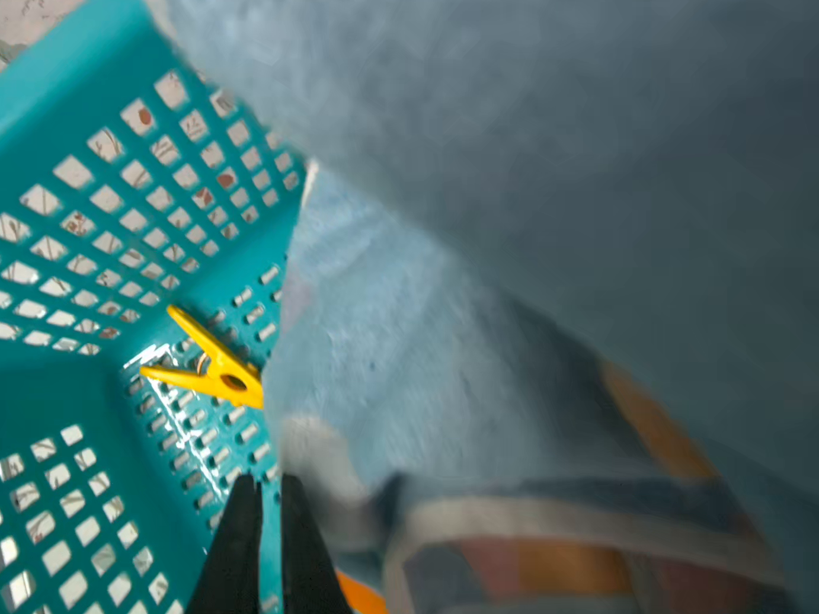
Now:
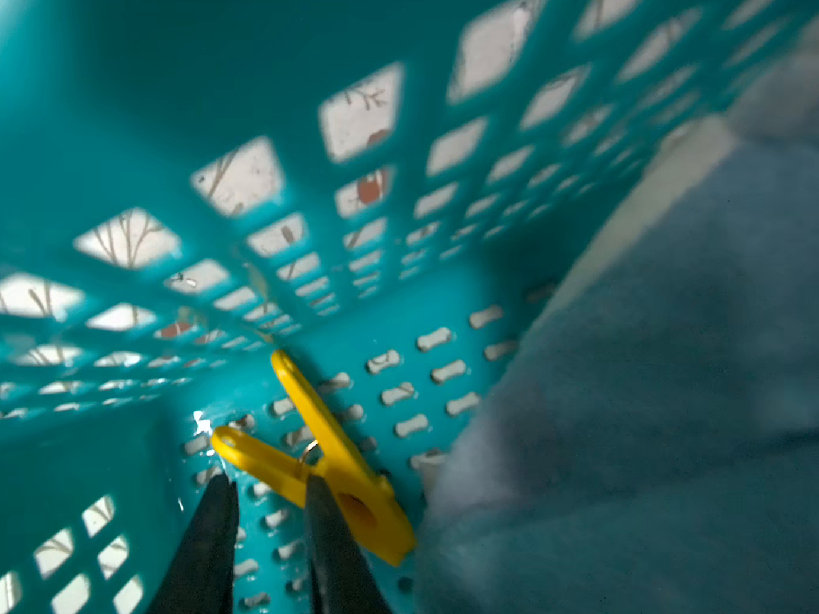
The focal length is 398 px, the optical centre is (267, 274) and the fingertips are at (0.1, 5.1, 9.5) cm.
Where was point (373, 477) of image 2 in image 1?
[243, 364]
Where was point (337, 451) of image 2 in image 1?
[219, 362]
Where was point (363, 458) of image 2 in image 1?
[239, 357]
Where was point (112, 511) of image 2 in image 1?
[81, 434]
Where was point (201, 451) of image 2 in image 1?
[138, 391]
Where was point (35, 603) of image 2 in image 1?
[34, 472]
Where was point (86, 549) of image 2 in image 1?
[65, 451]
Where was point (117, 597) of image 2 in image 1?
[90, 481]
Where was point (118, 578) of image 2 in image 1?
[89, 471]
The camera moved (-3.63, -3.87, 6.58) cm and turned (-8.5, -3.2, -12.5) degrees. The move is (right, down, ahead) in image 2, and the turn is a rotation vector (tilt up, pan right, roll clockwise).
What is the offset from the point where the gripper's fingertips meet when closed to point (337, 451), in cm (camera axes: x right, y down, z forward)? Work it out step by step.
Match in image 1: (219, 362)
Lens distortion: small
Without the rotation = (219, 362) rotated by (8.5, 3.2, 12.5) degrees = (231, 292)
Shift in y = 292 - 451 = -159 px
Pixels from centre = 292 - 274 = 18 px
Depth = (focal length * move down - pixels from centre * move ahead) / shift = (398 * (-3.87) - 18 * 6.58) / (-159) = (-1540.26 - 118.44) / (-159) = -1658.7 / (-159) = 10.4 cm
Right of the camera ~ 1.8 cm
Down from the camera ~ 4.3 cm
Offset = (right, down, depth) - fingertips = (1.8, 4.3, 10.4) - (0.1, 5.1, 9.5) = (1.7, -0.8, 0.9) cm
Is that point where the fingertips would close? maybe
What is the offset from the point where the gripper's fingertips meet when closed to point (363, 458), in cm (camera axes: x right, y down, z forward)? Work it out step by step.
Match in image 1: (239, 357)
Lens distortion: small
Without the rotation = (239, 357) rotated by (8.5, 3.2, 12.5) degrees = (251, 292)
Shift in y = 292 - 458 = -166 px
Pixels from centre = 292 - 274 = 18 px
Depth = (focal length * move down - pixels from centre * move ahead) / shift = (398 * (-3.87) - 18 * 6.58) / (-166) = (-1540.26 - 118.44) / (-166) = -1658.7 / (-166) = 10.0 cm
Right of the camera ~ 2.4 cm
Down from the camera ~ 4.3 cm
Offset = (right, down, depth) - fingertips = (2.4, 4.3, 10.0) - (0.1, 5.1, 9.5) = (2.3, -0.8, 0.5) cm
Is that point where the fingertips would close? maybe
